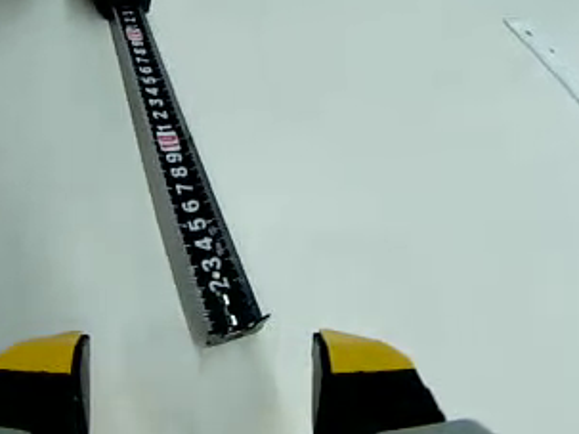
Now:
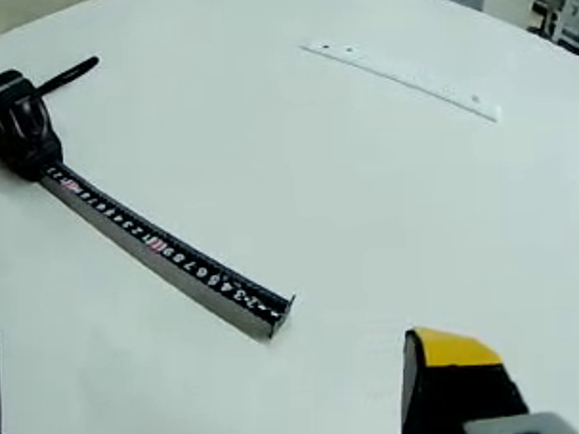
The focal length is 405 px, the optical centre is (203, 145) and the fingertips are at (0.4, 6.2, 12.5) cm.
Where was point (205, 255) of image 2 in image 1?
[209, 185]
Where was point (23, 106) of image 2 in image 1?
out of view
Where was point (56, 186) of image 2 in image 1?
[119, 30]
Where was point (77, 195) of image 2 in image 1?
[131, 48]
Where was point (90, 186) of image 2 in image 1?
[153, 44]
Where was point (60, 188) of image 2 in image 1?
[120, 33]
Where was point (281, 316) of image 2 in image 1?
[239, 329]
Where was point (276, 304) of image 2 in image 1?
[243, 308]
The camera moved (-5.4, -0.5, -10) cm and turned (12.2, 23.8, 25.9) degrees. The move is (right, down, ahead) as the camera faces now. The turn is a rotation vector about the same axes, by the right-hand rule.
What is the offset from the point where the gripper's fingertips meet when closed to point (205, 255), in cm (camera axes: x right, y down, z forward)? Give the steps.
Match in image 1: (209, 185)
Lens distortion: small
Without the rotation = (209, 185) rotated by (-12.2, -23.8, -25.9) degrees = (75, 313)
Parallax in x = 75 - 205 = -130 px
Pixels from centre = 75 - 203 = -128 px
Depth = (focal length · move right - pixels from centre · move ahead) / parallax = (405 · (-5.4) - (-128) · (-10)) / (-130) = (-2187 - 1280) / (-130) = -3467 / (-130) = 26.7 cm
Right of the camera ≈ 0.1 cm
Down from the camera ≈ 7.4 cm
From the fingertips = (right, down, depth) - fingertips = (0.1, 7.4, 26.7) - (0.4, 6.2, 12.5) = (-0.3, 1.2, 14.2) cm
If I closed now, would that point be between the fingertips? no
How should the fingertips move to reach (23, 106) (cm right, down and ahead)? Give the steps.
Match in image 1: out of view, so can't triangulate
Depth ≈ 31.6 cm
Right of the camera ≈ -15.1 cm
Down from the camera ≈ -3.3 cm
From the fingertips = (right, down, depth) - fingertips = (-15.1, -3.3, 31.6) - (0.4, 6.2, 12.5) = (-15.5, -9.5, 19.1) cm
If I closed now, would that point be between the fingertips? no
